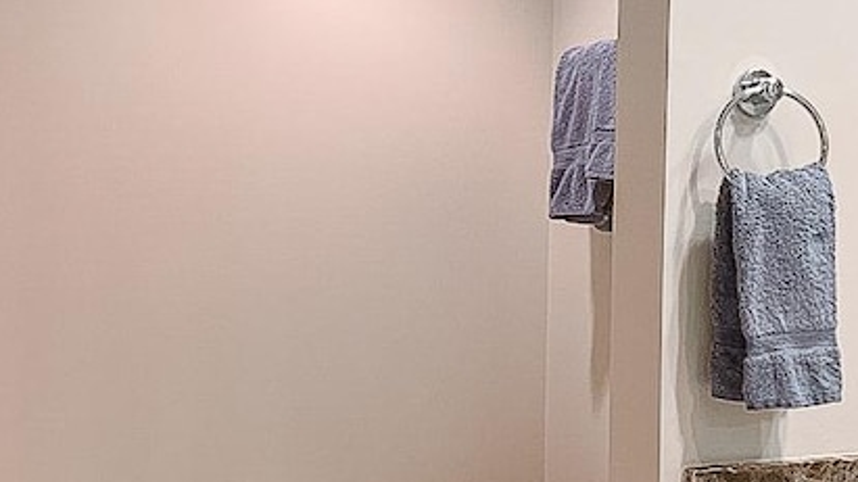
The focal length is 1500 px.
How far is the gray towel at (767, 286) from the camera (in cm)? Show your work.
Endpoints: (773, 170), (781, 410)
Physical size ≈ 32.3 cm
Size in the image = √((781 − 773)² + (410 − 170)²) = 240 px
Distance from the camera = focal length × physical size / size in the image = 1500 × 32.3 / 240 = 201.9 cm
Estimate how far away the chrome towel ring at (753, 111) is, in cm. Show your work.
Endpoints: (713, 133), (828, 133)
Physical size ≈ 15.9 cm
Size in the image = 828 − 713 = 115 px
Distance from the camera = focal length × physical size / size in the image = 1500 × 15.9 / 115 = 207.4 cm
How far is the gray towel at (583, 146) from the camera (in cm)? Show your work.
Endpoints: (587, 44), (579, 225)
Physical size ≈ 37.0 cm
Size in the image = √((587 − 579)² + (225 − 44)²) = 181 px
Distance from the camera = focal length × physical size / size in the image = 1500 × 37.0 / 181 = 306.6 cm
